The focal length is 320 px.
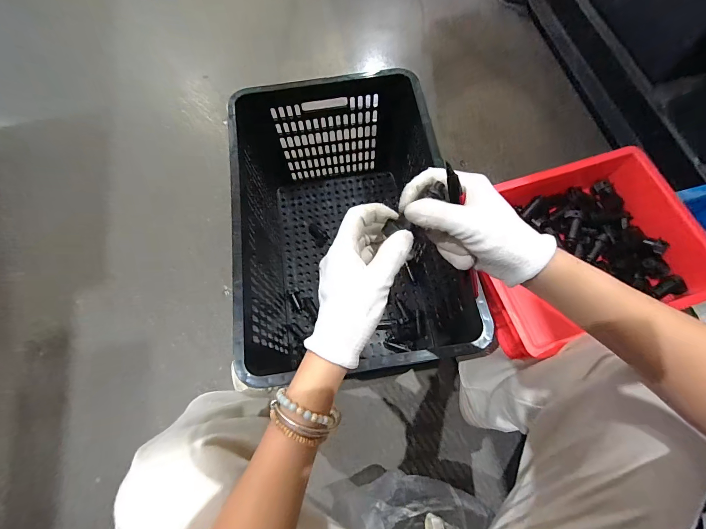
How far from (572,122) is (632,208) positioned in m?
0.59

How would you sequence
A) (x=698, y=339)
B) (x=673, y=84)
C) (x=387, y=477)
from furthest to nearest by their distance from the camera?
(x=673, y=84)
(x=387, y=477)
(x=698, y=339)

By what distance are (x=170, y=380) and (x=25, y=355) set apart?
0.37 meters

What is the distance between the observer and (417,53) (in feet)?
3.56

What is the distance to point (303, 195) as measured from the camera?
34.75 inches

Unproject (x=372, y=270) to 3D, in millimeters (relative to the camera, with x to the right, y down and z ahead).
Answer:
(16, 5, 258)

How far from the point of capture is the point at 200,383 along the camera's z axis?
74.5 cm

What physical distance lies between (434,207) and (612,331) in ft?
0.56

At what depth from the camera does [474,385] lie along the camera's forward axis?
600mm

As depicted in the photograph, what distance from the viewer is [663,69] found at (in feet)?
2.46

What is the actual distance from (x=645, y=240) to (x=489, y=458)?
0.51 metres

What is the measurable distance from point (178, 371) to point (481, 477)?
697mm

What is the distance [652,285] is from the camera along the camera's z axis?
53.1 cm

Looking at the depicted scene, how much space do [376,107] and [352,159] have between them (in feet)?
0.54

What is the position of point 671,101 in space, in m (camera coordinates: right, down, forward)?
(0.747, -0.382, 0.754)

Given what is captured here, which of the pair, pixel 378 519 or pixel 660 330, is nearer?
pixel 660 330

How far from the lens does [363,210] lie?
0.27 meters

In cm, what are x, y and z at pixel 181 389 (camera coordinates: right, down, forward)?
(-38.9, 28.5, 73.2)

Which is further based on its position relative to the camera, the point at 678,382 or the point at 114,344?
the point at 114,344

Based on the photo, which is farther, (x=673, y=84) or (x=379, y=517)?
(x=673, y=84)

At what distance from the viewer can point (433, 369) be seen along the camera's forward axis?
72.9 cm

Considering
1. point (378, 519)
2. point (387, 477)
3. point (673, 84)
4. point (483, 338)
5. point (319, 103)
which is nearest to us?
point (483, 338)

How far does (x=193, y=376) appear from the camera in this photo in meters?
0.75
